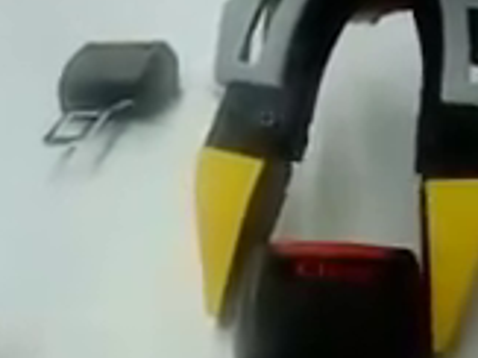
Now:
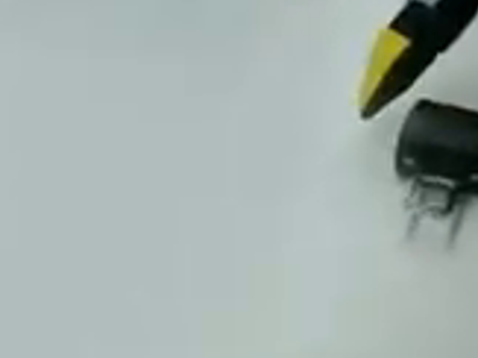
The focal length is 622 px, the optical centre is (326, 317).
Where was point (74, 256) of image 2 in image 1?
out of view
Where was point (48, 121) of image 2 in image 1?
out of view
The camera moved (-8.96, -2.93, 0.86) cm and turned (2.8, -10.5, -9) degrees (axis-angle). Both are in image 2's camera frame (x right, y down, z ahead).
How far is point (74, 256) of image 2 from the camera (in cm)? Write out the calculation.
Same point in image 1: out of view, so can't triangulate
Estimated depth ~ 24.1 cm
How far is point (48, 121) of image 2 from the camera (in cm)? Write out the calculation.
Same point in image 1: out of view, so can't triangulate
Estimated depth ~ 33.9 cm
